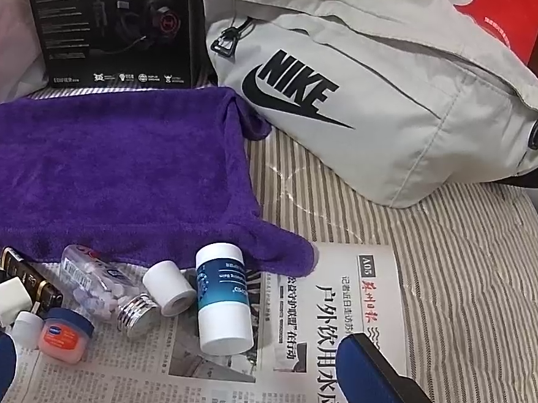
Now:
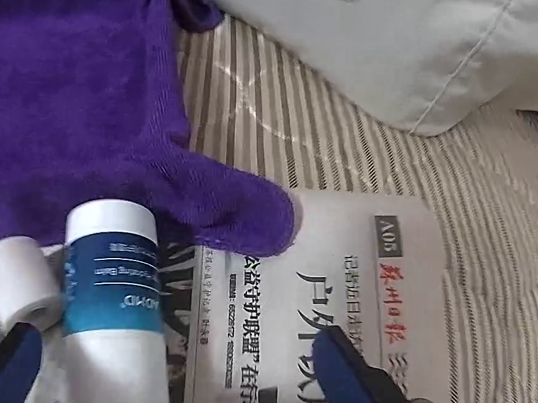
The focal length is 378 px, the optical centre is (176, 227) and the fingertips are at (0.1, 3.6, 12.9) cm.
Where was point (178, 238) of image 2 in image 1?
[252, 266]
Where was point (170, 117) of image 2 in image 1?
[250, 202]
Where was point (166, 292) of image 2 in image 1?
[249, 293]
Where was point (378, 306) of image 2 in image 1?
[361, 302]
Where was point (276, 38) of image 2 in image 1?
[305, 146]
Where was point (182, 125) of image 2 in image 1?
[256, 206]
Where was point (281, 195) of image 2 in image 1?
[307, 245]
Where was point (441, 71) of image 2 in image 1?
[404, 168]
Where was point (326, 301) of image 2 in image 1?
[332, 300]
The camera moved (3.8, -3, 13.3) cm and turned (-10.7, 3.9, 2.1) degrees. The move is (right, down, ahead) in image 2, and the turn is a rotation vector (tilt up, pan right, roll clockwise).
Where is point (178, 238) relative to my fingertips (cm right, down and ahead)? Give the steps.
Match in image 1: (252, 266)
Lens distortion: small
Without the rotation = (252, 266) rotated by (10.7, -3.9, -2.1) degrees = (225, 193)
Disparity in x = 225 - 178 = 47 px
Pixels from centre = 225 - 176 = 49 px
Depth = (focal length * move right - pixels from centre * move ahead) / disparity = (378 * 3.8 - 49 * 13.3) / 47 = (1436.4 - 651.7) / 47 = 784.7 / 47 = 16.7 cm
Right of the camera = (x - centre x) * depth / focal length = (178 - 176) * 16.7 / 378 = 0.1 cm
Down from the camera = (y - centre y) * depth / focal length = (238 - 227) * 16.7 / 378 = 0.5 cm
From the fingertips = (right, down, depth) - fingertips = (0.1, 0.5, 16.7) - (0.1, 3.6, 12.9) = (0.0, -3.1, 3.8) cm
If I closed now, would that point be between the fingertips? no
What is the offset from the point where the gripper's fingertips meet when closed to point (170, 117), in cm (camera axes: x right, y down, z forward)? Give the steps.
Match in image 1: (250, 202)
Lens distortion: small
Without the rotation = (250, 202) rotated by (10.7, -3.9, -2.1) degrees = (223, 128)
Disparity in x = 223 - 170 = 53 px
Pixels from centre = 223 - 176 = 47 px
Depth = (focal length * move right - pixels from centre * move ahead) / disparity = (378 * 3.8 - 47 * 13.3) / 53 = (1436.4 - 625.1) / 53 = 811.3 / 53 = 15.3 cm
Right of the camera = (x - centre x) * depth / focal length = (170 - 176) * 15.3 / 378 = -0.2 cm
Down from the camera = (y - centre y) * depth / focal length = (117 - 227) * 15.3 / 378 = -4.5 cm
From the fingertips = (right, down, depth) - fingertips = (-0.2, -4.5, 15.3) - (0.1, 3.6, 12.9) = (-0.3, -8.1, 2.4) cm
If I closed now, would that point be between the fingertips? no
